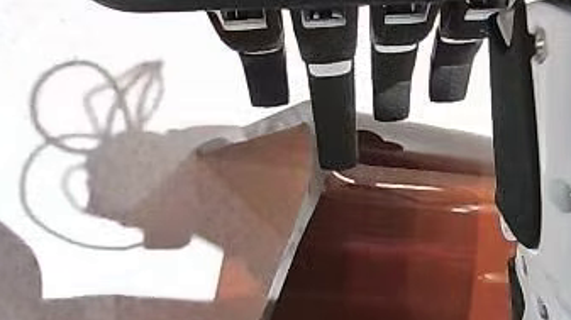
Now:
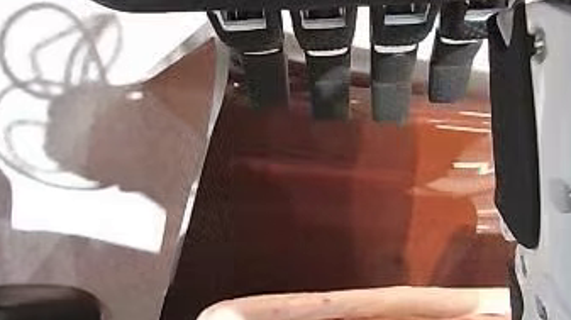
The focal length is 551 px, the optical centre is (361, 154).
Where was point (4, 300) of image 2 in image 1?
out of view
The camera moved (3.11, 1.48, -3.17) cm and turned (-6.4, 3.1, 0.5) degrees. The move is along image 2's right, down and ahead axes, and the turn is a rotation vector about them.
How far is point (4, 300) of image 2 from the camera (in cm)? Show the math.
In image 1: out of view, so can't triangulate
Estimated depth ≈ 44.4 cm
